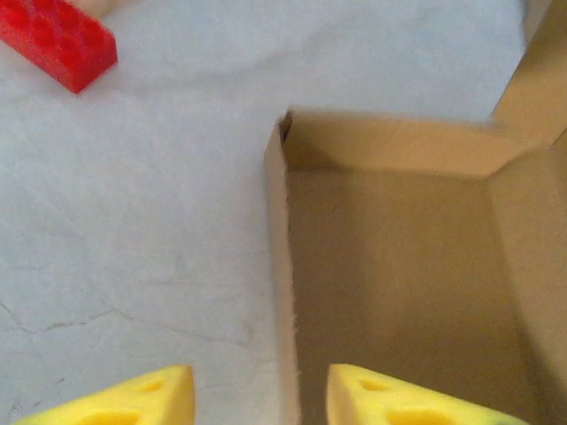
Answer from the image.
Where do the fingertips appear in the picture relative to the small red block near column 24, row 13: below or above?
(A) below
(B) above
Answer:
(A)
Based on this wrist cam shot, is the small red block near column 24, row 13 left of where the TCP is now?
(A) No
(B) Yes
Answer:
(B)
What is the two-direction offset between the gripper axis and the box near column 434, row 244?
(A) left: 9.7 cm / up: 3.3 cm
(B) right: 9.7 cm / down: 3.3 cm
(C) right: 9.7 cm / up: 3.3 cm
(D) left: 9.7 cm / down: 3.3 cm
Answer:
(B)
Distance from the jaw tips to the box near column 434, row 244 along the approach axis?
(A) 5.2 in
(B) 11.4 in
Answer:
(A)
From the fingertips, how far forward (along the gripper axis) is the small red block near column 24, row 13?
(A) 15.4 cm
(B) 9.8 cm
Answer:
(A)
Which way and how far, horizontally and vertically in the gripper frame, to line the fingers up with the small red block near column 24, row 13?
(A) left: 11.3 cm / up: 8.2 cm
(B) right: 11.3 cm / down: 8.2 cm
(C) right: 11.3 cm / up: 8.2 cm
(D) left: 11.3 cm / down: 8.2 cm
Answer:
(A)
